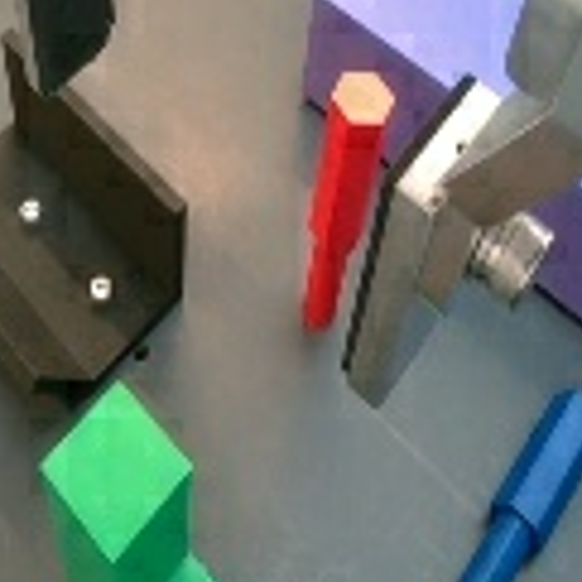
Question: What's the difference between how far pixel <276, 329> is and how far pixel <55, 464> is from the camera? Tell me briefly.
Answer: Relative to pixel <55, 464>, pixel <276, 329> is further back by 152 mm.

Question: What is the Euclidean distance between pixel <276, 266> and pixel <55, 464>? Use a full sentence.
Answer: A straight line from pixel <276, 266> to pixel <55, 464> would be 184 mm long.

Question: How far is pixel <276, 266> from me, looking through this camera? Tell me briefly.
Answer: The photo places pixel <276, 266> at a depth of 368 mm.

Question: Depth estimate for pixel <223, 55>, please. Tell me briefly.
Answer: Pixel <223, 55> sits 432 mm from the camera.

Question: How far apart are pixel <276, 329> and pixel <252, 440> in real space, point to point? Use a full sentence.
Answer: The real-world distance between pixel <276, 329> and pixel <252, 440> is approximately 45 mm.

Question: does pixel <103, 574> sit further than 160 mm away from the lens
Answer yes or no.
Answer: yes

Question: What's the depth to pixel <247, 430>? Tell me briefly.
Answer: Looking through the camera, pixel <247, 430> is about 325 mm away.

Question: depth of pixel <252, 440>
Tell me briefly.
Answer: From the lens, pixel <252, 440> is about 323 mm away.

